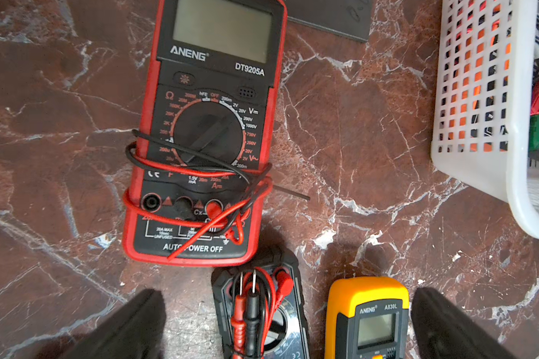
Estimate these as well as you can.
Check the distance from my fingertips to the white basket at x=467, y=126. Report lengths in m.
0.195 metres
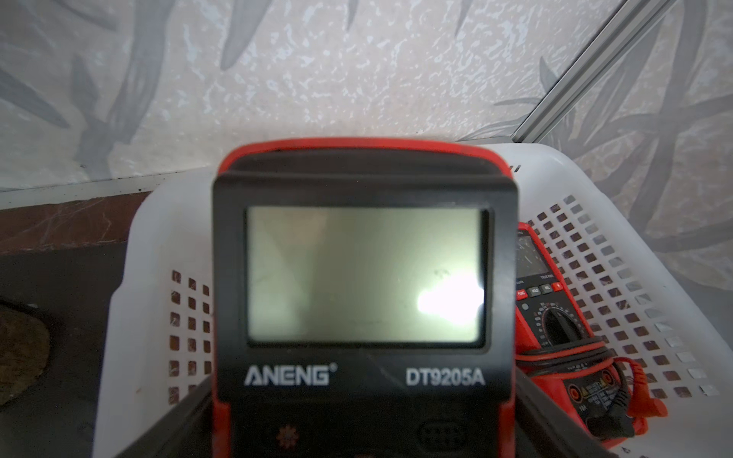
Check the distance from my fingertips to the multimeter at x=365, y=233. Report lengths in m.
0.062 metres
